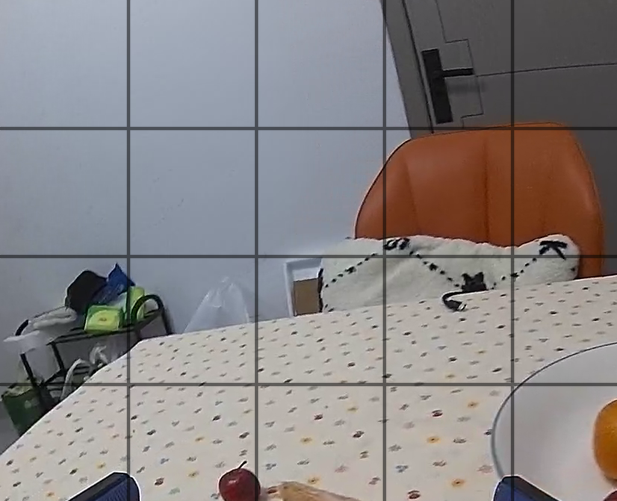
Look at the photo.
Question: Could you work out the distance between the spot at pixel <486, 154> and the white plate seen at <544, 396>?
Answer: Approximately 80.1 cm.

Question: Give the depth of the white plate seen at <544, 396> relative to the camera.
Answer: Its depth is about 29.5 cm.

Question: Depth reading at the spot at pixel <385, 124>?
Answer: I'd say 176.4 cm.

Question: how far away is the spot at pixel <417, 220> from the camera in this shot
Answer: It's roughly 106.1 cm from the lens.

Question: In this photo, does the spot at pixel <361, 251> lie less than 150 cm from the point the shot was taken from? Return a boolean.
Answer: true

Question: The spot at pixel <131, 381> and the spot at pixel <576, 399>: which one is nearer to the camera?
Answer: The closer one is the spot at pixel <576, 399>.

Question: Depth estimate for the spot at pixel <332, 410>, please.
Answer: Roughly 40.5 cm from the viewpoint.

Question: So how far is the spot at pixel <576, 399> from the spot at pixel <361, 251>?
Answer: 71.8 cm

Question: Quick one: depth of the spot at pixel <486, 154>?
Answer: 102.2 cm or so.

